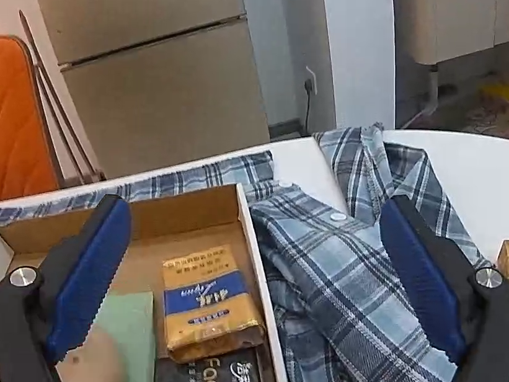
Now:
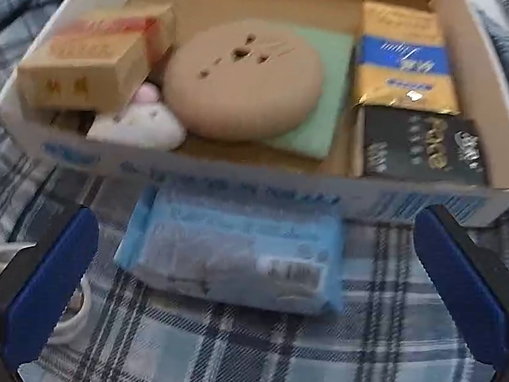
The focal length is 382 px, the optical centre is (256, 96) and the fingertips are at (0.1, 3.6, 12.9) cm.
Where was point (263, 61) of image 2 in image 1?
[75, 361]
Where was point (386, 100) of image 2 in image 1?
[190, 338]
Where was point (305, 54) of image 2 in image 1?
[102, 344]
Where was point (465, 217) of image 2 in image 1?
out of view
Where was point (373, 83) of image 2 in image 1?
[177, 328]
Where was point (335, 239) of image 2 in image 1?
out of view
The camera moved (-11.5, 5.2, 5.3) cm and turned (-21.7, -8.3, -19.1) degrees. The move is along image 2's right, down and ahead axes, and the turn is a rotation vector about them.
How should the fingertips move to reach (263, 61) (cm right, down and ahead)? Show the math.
Same point in image 1: (75, 361)
Lens distortion: too large to triangulate
Estimated depth: about 19.5 cm
Right of the camera = (x - centre x) * depth / focal length = (263 - 256) * 19.5 / 382 = 0.4 cm
Down from the camera = (y - centre y) * depth / focal length = (61 - 96) * 19.5 / 382 = -1.8 cm
From the fingertips = (right, down, depth) - fingertips = (0.4, -1.8, 19.5) - (0.1, 3.6, 12.9) = (0.3, -5.4, 6.6) cm
Is that point where the fingertips would close? no
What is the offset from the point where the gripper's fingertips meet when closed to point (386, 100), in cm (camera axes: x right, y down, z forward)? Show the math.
Same point in image 1: (190, 338)
Lens distortion: too large to triangulate
Estimated depth: about 18.3 cm
Right of the camera: about 6.5 cm
Down from the camera: about 0.2 cm
From the fingertips = (right, down, depth) - fingertips = (6.5, 0.2, 18.3) - (0.1, 3.6, 12.9) = (6.4, -3.4, 5.4) cm
Is that point where the fingertips would close? no
